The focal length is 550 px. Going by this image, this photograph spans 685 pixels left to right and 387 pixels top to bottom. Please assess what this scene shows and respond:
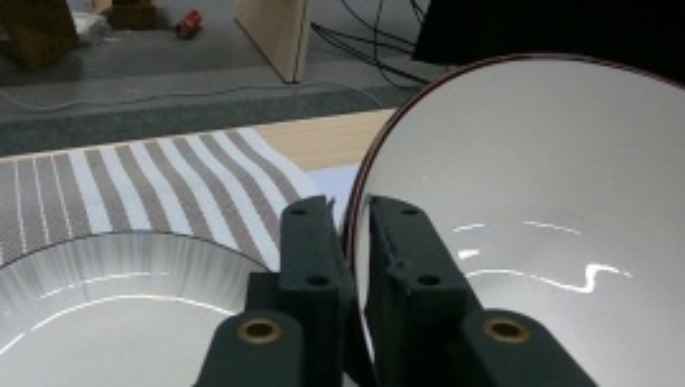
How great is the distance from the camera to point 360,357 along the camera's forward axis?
0.262ft

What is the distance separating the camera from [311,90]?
1888mm

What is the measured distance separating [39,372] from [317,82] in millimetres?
1757

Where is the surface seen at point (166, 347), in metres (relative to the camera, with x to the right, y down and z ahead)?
(-0.089, 0.078, 0.272)

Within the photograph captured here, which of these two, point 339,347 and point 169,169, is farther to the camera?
point 169,169

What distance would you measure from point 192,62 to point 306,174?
1649 mm

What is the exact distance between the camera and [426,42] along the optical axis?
5.709 ft

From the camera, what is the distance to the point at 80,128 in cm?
150.4

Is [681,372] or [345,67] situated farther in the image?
[345,67]

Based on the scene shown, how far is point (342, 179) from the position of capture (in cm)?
40.6

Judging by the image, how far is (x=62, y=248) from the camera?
0.27m

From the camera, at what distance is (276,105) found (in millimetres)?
1779

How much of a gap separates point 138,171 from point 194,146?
6.3 cm

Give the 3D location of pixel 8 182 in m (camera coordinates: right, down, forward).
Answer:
(-0.230, -0.008, 0.364)

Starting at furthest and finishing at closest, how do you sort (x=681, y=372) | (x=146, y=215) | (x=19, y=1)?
(x=19, y=1) > (x=146, y=215) > (x=681, y=372)

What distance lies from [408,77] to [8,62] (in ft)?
4.49

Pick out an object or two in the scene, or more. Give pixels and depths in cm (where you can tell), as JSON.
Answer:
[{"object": "bowl", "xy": [607, 268]}, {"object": "shallow plate", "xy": [59, 367], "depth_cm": 25.0}]

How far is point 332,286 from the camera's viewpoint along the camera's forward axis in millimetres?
77
